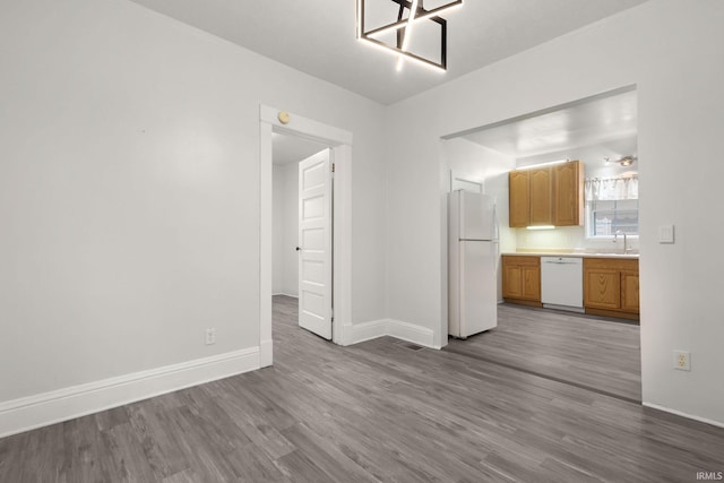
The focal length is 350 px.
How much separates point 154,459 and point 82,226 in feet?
4.91

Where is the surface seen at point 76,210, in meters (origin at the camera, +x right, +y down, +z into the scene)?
(-1.83, -0.20, 2.21)

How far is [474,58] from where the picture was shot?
310cm

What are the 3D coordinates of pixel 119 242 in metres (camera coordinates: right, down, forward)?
(-1.66, 0.01, 2.37)

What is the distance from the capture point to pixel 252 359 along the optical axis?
9.81 feet

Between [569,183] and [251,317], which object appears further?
[569,183]

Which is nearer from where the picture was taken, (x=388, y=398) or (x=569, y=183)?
(x=388, y=398)

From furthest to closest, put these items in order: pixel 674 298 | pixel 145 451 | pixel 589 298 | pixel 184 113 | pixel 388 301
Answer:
pixel 589 298 > pixel 388 301 > pixel 184 113 > pixel 674 298 > pixel 145 451

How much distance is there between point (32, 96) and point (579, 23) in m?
3.74

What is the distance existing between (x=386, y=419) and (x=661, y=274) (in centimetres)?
202

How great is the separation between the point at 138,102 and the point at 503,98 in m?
2.96

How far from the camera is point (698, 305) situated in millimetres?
2137

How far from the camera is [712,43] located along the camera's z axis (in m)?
2.10

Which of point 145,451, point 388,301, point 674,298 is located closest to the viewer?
point 145,451

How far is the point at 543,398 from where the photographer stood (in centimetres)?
245

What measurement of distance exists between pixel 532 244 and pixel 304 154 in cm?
471

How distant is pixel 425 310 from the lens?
3746mm

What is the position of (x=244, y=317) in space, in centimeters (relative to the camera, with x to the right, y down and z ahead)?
(-101, 65, 297)

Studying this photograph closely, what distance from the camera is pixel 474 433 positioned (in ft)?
6.52

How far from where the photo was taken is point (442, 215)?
3668mm

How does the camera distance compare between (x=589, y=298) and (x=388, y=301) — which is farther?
(x=589, y=298)

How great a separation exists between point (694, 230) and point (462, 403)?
1.82 m

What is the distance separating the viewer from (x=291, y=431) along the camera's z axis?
201 centimetres
